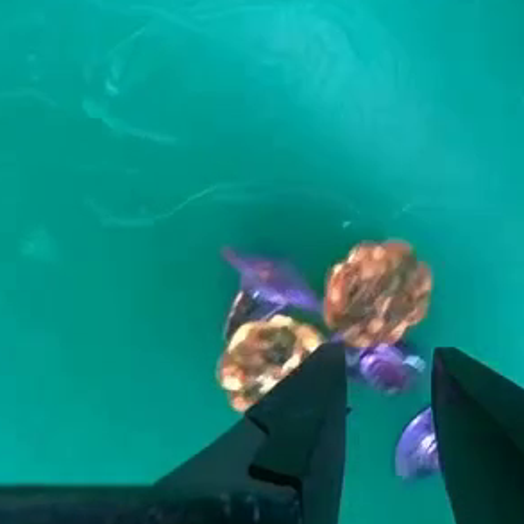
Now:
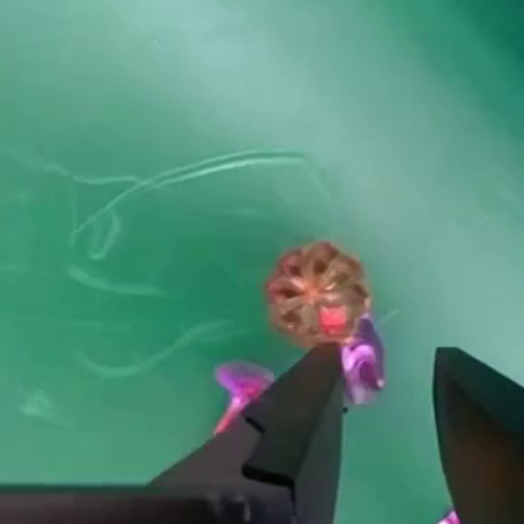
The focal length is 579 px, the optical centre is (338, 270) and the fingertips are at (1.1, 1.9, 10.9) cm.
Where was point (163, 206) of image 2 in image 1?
[189, 45]
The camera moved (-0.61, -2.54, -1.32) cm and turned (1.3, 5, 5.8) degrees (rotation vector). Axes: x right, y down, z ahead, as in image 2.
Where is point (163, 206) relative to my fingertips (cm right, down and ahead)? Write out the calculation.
Match in image 1: (189, 45)
Lens distortion: small
Without the rotation = (189, 45) rotated by (-1.3, -5, -5.8) degrees = (113, 73)
Disparity in y = 73 - 206 = -133 px
Pixels from centre = 73 - 270 = -197 px
Depth = (focal length × move down - pixels from centre × move ahead) / disparity = (579 × (-2.54) - (-197) × (-1.32)) / (-133) = (-1470.66 - 260.04) / (-133) = -1730.7 / (-133) = 13.0 cm
Right of the camera = (x - centre x) × depth / focal length = (163 - 338) × 13.0 / 579 = -3.9 cm
Down from the camera = (y - centre y) × depth / focal length = (206 - 270) × 13.0 / 579 = -1.4 cm
Offset = (right, down, depth) - fingertips = (-3.9, -1.4, 13.0) - (1.1, 1.9, 10.9) = (-5.0, -3.3, 2.1) cm
Is that point where the fingertips would close? no
